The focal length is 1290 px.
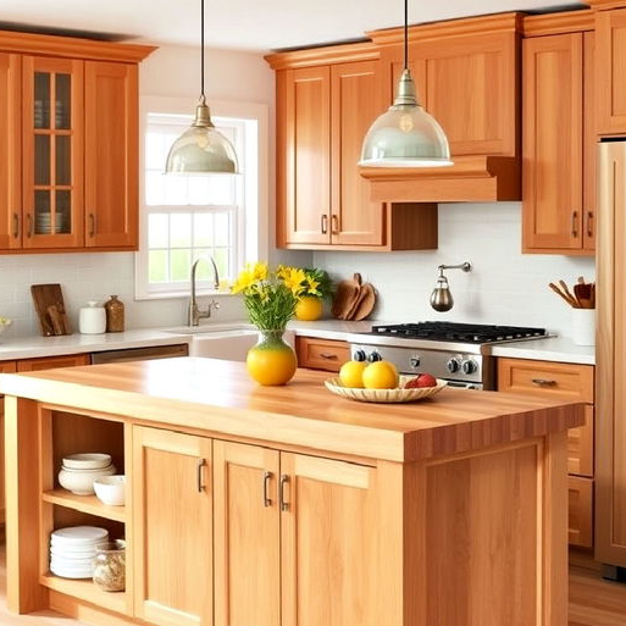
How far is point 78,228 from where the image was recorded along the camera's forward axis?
676 centimetres

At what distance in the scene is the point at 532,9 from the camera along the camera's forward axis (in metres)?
6.20

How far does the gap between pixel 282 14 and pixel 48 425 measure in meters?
2.46

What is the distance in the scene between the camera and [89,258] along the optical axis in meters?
7.16

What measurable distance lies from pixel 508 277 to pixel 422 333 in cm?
67

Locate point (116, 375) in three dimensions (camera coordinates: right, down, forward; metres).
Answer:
(-0.76, 0.24, 4.98)

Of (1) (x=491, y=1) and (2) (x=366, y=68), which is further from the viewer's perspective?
(2) (x=366, y=68)

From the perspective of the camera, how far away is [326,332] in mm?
7067

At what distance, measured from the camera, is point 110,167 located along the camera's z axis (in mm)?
6893

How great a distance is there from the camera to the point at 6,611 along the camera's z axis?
16.8 feet

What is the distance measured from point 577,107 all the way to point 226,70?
7.70 feet

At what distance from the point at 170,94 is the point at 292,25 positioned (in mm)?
984

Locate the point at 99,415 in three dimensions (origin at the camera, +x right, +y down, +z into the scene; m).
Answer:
(-0.78, 0.37, 4.72)

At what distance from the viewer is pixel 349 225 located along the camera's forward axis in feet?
23.9

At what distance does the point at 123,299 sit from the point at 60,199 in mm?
832

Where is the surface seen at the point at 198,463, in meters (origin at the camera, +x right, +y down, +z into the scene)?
(-0.39, 0.50, 4.33)

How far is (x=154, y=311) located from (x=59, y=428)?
2327mm

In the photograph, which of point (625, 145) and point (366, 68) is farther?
point (366, 68)

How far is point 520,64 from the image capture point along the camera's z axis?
6.31m

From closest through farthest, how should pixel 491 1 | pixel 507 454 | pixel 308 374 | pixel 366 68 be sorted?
pixel 507 454
pixel 308 374
pixel 491 1
pixel 366 68

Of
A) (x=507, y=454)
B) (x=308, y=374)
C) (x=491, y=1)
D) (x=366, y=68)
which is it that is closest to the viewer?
(x=507, y=454)

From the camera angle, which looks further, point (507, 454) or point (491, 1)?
point (491, 1)

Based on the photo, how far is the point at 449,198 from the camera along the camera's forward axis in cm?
650
